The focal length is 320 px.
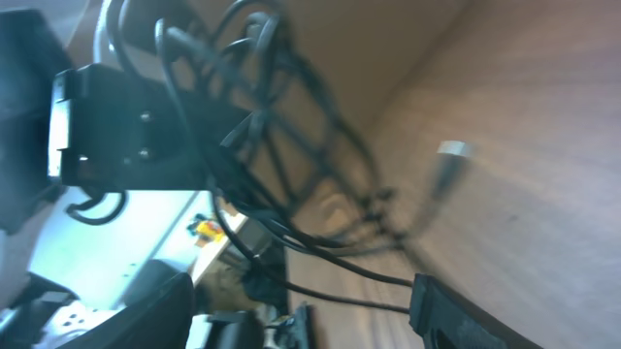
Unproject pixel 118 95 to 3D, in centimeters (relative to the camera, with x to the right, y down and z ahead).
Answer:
(-10.6, -4.4, 17.5)

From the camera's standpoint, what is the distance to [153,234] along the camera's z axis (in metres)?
2.44

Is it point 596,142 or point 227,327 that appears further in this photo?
point 227,327

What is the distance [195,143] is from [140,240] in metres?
2.64

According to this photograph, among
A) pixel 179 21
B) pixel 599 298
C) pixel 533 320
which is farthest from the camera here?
pixel 533 320

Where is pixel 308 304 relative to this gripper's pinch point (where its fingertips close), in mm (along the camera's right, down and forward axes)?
(2, 200, 468)

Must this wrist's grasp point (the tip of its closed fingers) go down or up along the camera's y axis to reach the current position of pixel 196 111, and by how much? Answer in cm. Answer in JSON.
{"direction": "up", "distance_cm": 6.8}

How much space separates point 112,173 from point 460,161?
1.441ft

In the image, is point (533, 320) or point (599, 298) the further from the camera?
point (533, 320)

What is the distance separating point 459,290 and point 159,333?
34.1 centimetres

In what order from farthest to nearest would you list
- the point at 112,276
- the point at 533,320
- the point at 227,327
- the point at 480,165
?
the point at 112,276, the point at 480,165, the point at 227,327, the point at 533,320

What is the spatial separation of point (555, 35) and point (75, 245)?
9.643ft

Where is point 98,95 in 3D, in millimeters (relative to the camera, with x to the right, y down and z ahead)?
(-115, -43, 172)

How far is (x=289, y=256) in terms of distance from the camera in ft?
2.55

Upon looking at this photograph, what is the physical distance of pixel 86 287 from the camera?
7.964ft

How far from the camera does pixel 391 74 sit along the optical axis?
81.8 centimetres

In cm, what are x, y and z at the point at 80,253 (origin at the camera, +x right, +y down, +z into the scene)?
(-173.0, 60.7, 237.1)

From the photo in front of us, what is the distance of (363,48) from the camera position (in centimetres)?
79.3

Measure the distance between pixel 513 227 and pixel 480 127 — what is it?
18.9cm

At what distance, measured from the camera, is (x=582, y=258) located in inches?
10.24

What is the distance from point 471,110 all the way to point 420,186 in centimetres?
15.2

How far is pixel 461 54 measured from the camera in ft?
2.14

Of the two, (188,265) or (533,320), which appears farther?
(188,265)

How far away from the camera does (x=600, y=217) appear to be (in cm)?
26.7

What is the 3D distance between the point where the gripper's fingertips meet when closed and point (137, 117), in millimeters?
141

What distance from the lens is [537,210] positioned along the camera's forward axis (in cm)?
31.6

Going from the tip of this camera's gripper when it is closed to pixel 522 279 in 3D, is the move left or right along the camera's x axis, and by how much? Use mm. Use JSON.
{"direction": "right", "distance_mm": 200}
